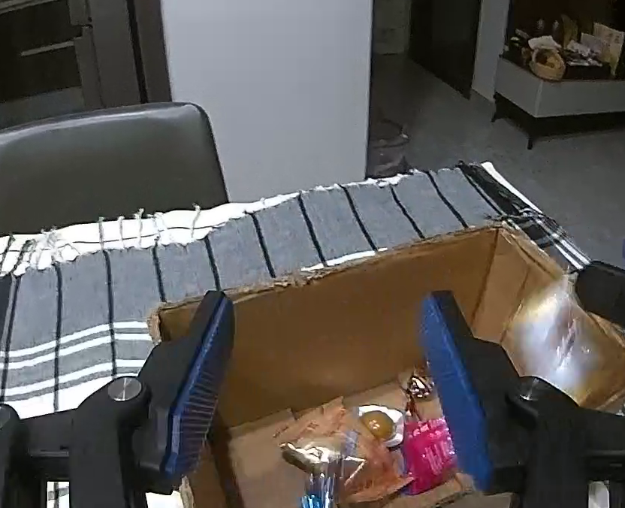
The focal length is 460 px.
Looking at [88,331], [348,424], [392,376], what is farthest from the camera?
[88,331]

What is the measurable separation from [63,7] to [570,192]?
3251mm

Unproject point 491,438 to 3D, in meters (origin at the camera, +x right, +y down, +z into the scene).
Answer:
(0.032, 0.035, 0.075)

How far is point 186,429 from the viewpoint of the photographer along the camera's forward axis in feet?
0.279

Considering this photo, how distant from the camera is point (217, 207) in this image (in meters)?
0.614

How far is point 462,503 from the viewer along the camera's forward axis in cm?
18.3

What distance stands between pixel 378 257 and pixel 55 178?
0.496 metres

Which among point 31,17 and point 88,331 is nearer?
point 88,331

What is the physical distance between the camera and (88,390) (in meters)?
0.372

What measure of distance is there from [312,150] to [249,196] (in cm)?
26.0

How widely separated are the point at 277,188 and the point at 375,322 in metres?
1.259

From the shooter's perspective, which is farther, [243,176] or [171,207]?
[243,176]

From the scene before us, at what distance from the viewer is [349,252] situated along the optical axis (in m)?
0.519

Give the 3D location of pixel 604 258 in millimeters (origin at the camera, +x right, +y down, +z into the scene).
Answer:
(1129, 57, 1545)

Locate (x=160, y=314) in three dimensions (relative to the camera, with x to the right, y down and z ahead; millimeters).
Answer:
(-82, 35, 242)

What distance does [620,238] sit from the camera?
1.622m

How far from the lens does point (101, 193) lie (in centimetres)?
58.0

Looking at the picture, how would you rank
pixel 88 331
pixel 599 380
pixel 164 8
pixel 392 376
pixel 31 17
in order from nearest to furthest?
pixel 599 380
pixel 392 376
pixel 88 331
pixel 164 8
pixel 31 17

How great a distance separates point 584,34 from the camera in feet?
6.827

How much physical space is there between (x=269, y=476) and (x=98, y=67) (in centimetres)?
143.9

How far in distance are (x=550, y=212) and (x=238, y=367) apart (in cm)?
183.9

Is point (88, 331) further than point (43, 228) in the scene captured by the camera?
No

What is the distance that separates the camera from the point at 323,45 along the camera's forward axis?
1246mm
